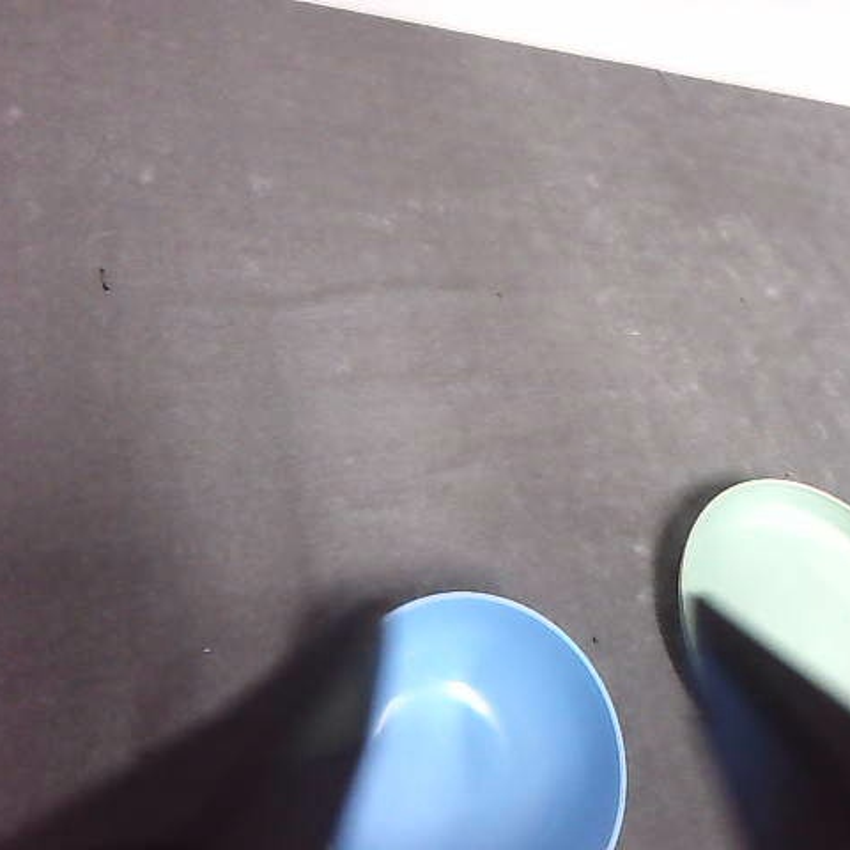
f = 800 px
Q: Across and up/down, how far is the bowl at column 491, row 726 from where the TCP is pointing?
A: 25 mm left, 199 mm down
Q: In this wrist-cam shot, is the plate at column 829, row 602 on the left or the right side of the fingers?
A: right
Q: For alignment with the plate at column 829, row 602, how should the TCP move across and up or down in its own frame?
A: 183 mm right, 216 mm down
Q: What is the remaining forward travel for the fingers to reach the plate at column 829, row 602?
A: approx. 339 mm
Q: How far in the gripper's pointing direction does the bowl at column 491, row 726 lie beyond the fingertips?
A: approx. 206 mm
